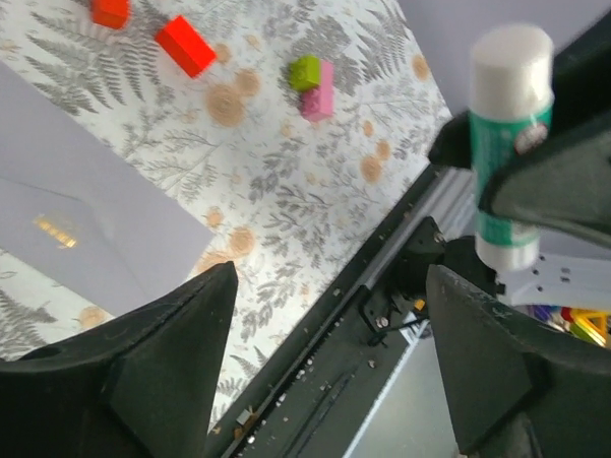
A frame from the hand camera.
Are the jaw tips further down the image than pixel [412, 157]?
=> yes
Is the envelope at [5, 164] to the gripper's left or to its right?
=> left
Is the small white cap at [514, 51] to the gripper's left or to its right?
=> right
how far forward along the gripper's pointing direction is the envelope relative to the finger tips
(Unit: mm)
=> 157 millimetres
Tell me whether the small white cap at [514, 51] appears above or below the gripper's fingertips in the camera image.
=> above
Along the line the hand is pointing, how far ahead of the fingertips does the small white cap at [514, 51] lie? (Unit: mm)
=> 9 millimetres
